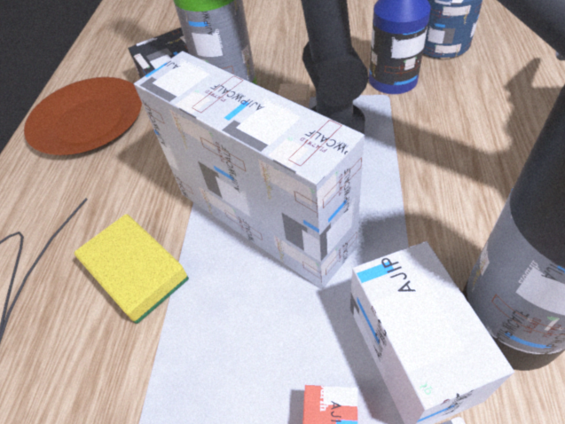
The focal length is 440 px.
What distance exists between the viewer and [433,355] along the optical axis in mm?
296

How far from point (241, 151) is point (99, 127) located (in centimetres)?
34.1

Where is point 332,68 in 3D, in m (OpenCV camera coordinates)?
(0.048, -0.139, 0.421)

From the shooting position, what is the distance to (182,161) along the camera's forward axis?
1.427ft

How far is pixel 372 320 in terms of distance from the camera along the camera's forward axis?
336mm

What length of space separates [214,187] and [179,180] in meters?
0.07

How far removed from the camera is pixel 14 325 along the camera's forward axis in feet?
1.41

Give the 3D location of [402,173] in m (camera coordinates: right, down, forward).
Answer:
(0.137, -0.044, 0.497)

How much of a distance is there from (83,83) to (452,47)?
0.53 m

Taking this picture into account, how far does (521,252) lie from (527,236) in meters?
0.01

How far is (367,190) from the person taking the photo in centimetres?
48.5

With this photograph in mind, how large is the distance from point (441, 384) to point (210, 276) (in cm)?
23.8

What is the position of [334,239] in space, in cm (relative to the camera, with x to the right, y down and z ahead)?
(4.5, 2.4, 37.8)

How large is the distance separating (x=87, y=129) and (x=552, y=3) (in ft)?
1.77

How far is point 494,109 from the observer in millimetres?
545

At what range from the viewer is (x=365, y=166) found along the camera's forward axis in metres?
0.51

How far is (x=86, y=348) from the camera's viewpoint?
0.41 meters

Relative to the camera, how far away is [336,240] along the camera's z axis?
383 millimetres
